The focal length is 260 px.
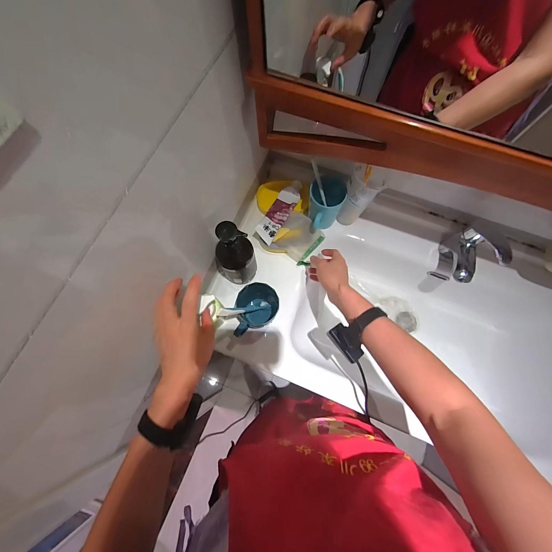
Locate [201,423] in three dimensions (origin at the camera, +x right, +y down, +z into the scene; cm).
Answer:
(-35.3, 70.0, 122.0)

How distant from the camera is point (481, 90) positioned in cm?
49.5

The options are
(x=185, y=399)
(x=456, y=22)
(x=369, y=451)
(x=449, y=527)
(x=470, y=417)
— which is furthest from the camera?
(x=456, y=22)

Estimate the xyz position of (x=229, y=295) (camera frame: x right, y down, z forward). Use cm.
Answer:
(-11.1, 4.6, 61.8)

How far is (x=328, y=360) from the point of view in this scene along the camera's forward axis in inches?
25.37

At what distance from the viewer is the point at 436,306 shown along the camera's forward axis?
0.72 metres

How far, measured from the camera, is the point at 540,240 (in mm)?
581

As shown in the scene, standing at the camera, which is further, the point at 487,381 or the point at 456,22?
the point at 487,381

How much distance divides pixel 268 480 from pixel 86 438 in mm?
438

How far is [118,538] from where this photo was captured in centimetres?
28.9

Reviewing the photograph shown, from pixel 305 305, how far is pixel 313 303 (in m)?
0.06

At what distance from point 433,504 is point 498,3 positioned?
80.8 centimetres

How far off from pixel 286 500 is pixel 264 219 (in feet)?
1.68

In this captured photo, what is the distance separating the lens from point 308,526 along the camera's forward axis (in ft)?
0.71

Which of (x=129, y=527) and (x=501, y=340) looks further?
(x=501, y=340)

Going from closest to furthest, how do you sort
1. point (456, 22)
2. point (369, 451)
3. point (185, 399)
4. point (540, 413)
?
point (369, 451) < point (185, 399) < point (456, 22) < point (540, 413)

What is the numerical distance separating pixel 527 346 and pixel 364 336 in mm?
537

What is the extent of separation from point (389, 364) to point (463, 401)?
0.302 feet

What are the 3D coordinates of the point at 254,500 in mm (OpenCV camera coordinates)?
(-21, 218, 248)

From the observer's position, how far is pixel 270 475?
0.920ft

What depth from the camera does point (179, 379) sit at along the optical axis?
37.1 centimetres

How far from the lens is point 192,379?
0.38m

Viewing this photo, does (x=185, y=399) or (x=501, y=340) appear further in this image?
(x=501, y=340)
